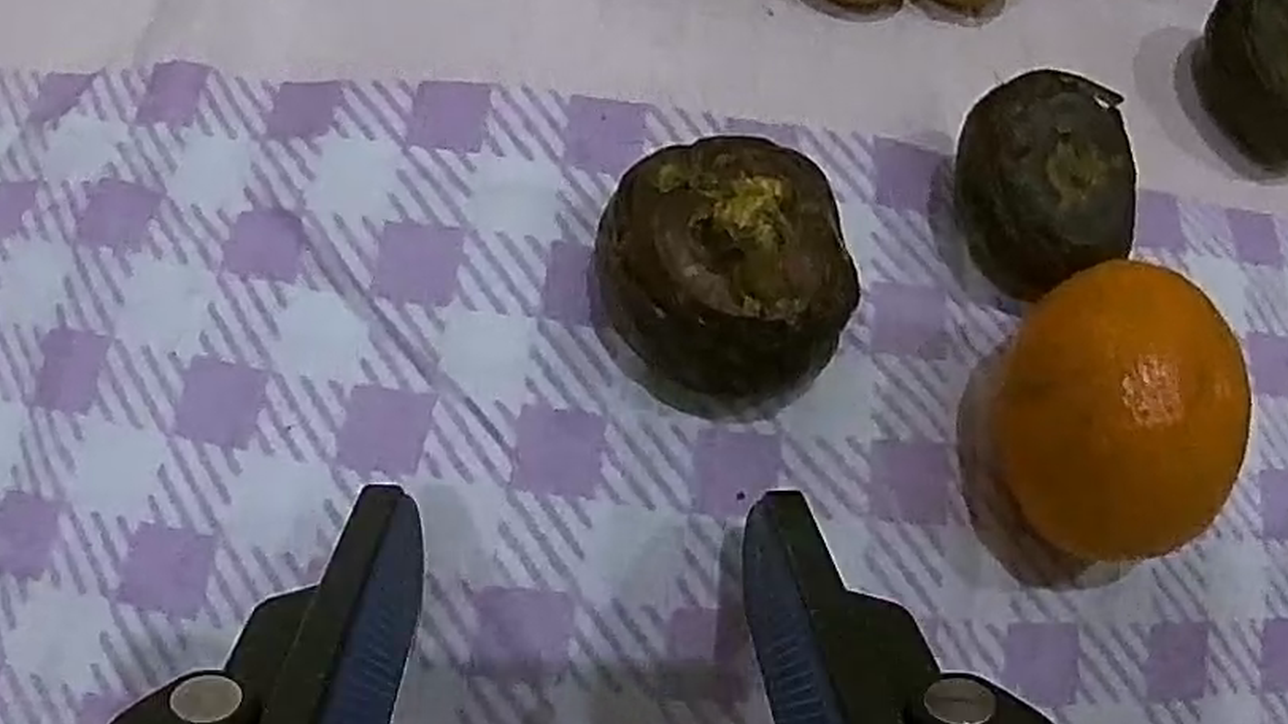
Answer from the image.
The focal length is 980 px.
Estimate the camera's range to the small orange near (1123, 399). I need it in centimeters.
about 11.0 centimeters

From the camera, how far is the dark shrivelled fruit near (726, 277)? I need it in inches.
about 5.0 inches

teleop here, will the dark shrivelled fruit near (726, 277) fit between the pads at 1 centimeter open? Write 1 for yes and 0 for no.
0

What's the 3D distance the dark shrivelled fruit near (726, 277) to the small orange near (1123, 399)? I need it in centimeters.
about 5.5 centimeters

